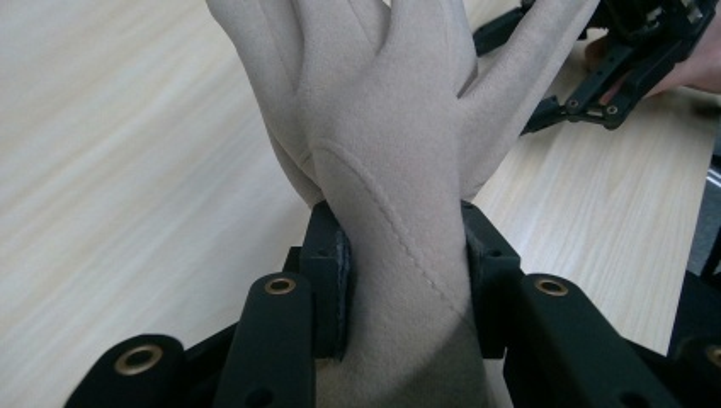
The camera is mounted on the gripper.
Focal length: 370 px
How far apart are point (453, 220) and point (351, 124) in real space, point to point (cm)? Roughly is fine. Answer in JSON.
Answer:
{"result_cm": 3}
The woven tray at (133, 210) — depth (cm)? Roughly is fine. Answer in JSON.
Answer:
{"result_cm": null}
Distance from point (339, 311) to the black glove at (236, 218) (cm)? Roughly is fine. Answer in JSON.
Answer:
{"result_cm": null}
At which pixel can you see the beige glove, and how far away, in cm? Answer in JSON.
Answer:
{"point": [400, 128], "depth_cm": 8}
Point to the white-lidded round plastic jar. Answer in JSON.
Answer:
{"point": null}
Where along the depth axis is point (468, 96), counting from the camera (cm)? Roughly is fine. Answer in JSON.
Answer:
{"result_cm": 10}
